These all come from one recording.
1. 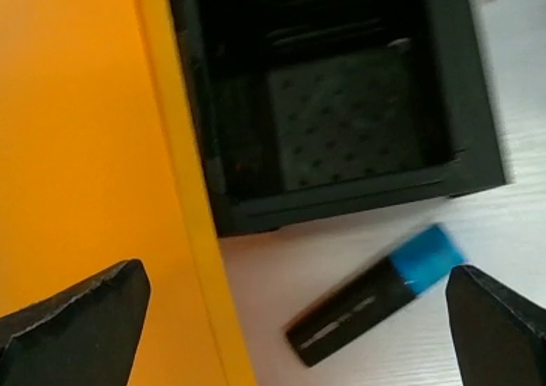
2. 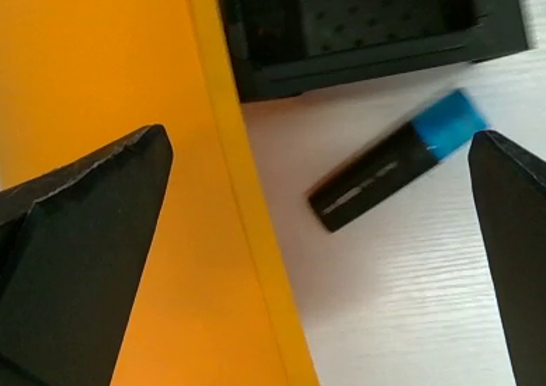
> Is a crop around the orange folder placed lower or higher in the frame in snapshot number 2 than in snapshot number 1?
Higher
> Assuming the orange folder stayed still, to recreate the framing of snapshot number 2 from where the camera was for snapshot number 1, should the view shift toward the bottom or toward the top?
Toward the bottom
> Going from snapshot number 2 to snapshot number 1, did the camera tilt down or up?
Up
